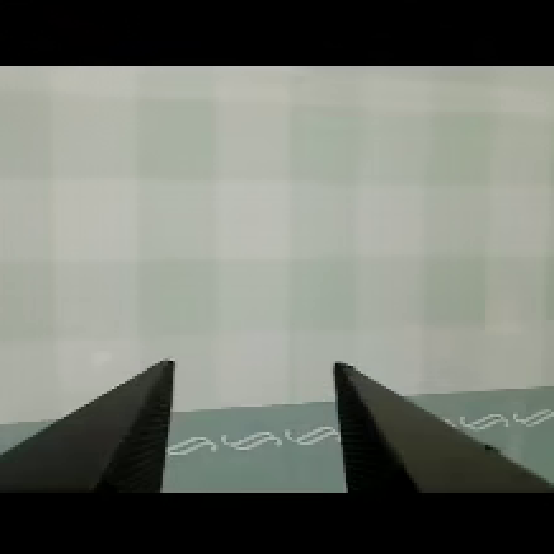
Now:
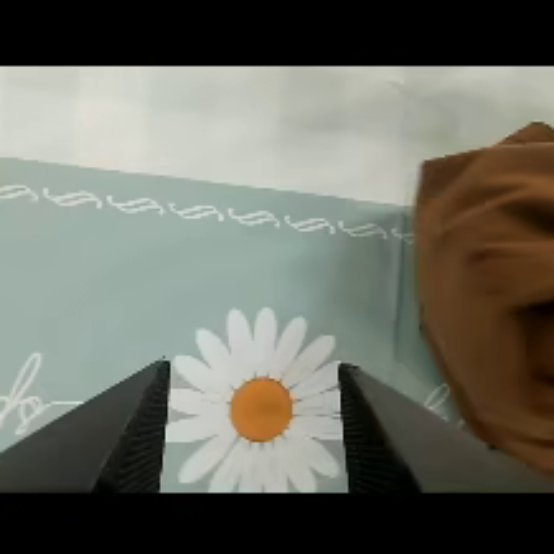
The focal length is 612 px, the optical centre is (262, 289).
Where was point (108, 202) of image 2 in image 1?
out of view
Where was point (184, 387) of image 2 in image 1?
out of view
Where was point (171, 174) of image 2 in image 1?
[13, 418]
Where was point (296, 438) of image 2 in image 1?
out of view
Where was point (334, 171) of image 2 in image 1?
[213, 380]
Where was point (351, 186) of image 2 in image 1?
[236, 394]
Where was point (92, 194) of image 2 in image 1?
out of view
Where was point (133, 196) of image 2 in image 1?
out of view
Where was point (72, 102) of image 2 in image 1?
out of view
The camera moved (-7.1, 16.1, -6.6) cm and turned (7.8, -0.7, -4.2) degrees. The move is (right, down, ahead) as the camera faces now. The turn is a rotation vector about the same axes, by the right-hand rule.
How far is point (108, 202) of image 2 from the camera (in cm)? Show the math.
In image 1: out of view, so can't triangulate
Depth by eye ≈ 34.7 cm
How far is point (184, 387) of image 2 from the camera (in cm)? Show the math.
In image 1: out of view, so can't triangulate
Depth by eye ≈ 35.1 cm
